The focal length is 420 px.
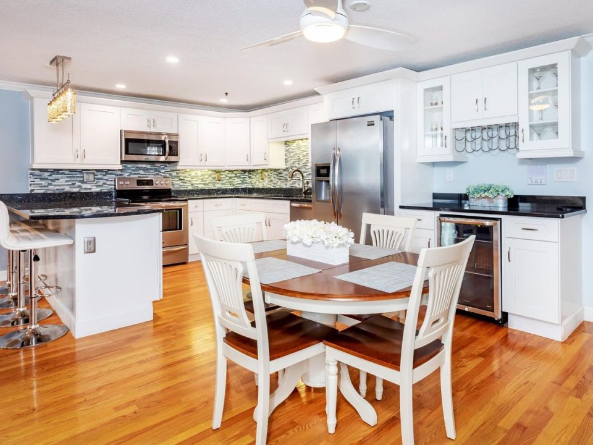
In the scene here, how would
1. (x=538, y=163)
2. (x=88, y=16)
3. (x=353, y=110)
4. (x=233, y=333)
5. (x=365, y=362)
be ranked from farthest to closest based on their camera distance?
(x=353, y=110) → (x=538, y=163) → (x=88, y=16) → (x=233, y=333) → (x=365, y=362)

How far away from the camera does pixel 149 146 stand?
225 inches

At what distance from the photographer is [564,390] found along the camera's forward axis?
220cm

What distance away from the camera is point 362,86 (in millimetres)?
4213

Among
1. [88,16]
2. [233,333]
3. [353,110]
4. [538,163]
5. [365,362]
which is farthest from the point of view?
[353,110]

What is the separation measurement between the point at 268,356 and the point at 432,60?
3246 mm

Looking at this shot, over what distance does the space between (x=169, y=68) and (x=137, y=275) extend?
6.93 ft

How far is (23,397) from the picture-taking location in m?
2.37

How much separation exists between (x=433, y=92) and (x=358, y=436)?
327 centimetres

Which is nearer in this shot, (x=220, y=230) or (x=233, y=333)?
(x=233, y=333)

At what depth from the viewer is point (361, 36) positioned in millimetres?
2353

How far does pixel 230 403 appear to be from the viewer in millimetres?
2220

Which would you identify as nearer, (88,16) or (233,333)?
(233,333)

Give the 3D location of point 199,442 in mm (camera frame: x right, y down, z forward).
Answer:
(-427, 979, 1902)

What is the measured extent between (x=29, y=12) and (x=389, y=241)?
2855 millimetres

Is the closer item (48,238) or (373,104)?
(48,238)

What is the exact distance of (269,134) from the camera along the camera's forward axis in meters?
6.02

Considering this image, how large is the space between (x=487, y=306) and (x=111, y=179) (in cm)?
483

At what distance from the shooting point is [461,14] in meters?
2.77

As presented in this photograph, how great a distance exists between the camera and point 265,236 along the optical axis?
5.99 m

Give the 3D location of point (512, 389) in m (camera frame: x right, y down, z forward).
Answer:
(1.20, 0.93, 2.23)

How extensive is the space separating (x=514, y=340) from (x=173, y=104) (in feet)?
17.3

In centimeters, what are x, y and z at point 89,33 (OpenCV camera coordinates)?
(-156, -143, 331)
